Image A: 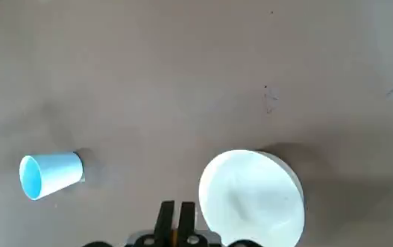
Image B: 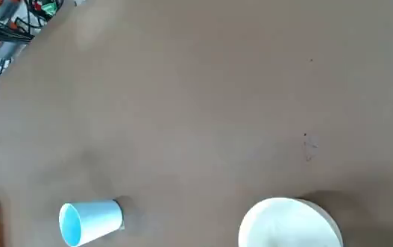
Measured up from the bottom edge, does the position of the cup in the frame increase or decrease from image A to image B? decrease
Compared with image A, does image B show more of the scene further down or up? up
